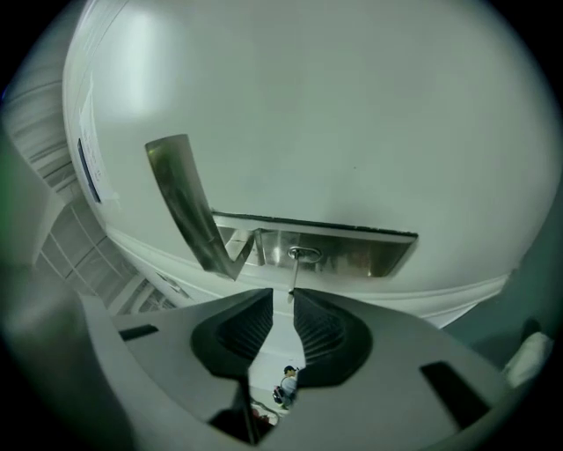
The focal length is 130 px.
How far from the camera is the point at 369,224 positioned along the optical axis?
0.12 m

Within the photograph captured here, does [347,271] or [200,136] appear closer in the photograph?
[200,136]

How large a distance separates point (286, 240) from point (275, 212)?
30 mm

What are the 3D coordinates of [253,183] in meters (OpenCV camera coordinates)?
(-0.028, -0.037, 0.119)

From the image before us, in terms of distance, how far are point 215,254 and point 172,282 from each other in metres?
0.56

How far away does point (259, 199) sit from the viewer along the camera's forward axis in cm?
12.8

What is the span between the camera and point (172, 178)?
0.185ft

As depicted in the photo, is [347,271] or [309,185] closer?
[309,185]

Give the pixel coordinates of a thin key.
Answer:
[295,272]

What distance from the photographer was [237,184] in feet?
0.40

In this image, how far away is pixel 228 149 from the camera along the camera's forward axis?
103 millimetres

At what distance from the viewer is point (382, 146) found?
0.08m

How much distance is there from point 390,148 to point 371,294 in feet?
0.74

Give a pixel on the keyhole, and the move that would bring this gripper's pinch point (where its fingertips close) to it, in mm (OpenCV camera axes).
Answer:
(303,255), offset (30, -18, 37)

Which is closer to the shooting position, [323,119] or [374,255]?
[323,119]

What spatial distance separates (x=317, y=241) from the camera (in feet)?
0.43

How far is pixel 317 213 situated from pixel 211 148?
0.384 ft

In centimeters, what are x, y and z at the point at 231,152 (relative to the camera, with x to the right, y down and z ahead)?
(-4.6, -6.3, 10.5)

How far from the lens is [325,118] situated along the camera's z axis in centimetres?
7.7
